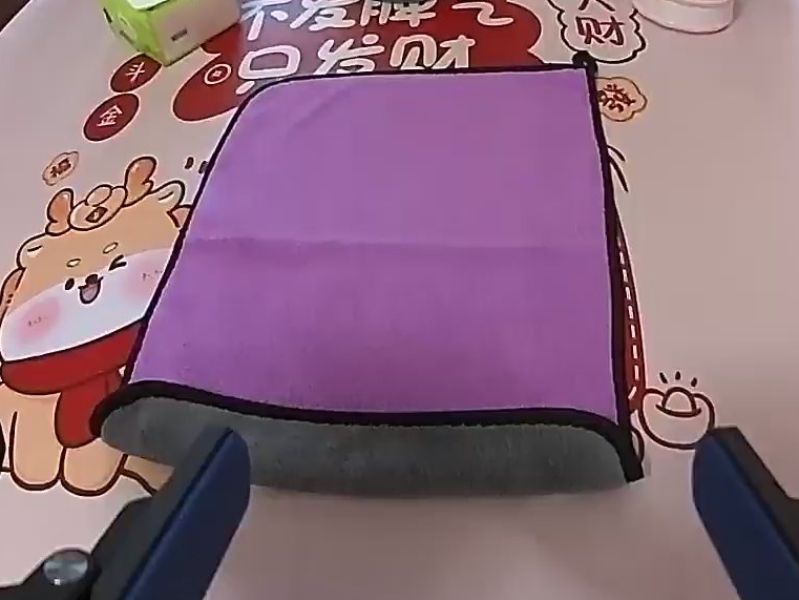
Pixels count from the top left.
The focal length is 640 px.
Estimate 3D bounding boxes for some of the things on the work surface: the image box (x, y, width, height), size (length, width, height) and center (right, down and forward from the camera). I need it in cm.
purple towel: [98, 66, 542, 429]; [33.1, 29.1, 2.6]; [-1.0, -4.5, 40.3] cm

